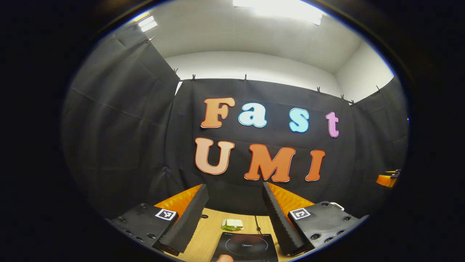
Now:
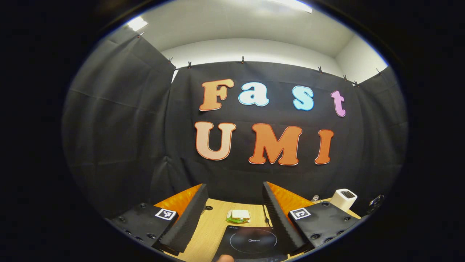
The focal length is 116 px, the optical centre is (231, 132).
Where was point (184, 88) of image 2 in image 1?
[186, 102]
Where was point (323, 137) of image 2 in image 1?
[315, 157]
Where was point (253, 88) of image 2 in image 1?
[252, 108]
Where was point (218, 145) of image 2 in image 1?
[217, 160]
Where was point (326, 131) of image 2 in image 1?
[318, 152]
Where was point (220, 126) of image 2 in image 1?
[219, 143]
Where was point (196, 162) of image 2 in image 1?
[194, 174]
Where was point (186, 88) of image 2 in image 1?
[189, 102]
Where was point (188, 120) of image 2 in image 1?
[189, 135]
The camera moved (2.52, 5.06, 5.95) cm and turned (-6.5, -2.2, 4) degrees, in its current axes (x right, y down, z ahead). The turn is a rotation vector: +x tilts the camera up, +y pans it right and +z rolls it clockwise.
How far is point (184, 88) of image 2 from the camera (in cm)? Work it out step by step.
Same point in image 1: (186, 102)
Lens distortion: too large to triangulate
Depth ~ 93.7 cm
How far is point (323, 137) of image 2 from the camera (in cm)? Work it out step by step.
Same point in image 1: (315, 157)
Lens distortion: too large to triangulate
Depth ~ 64.5 cm
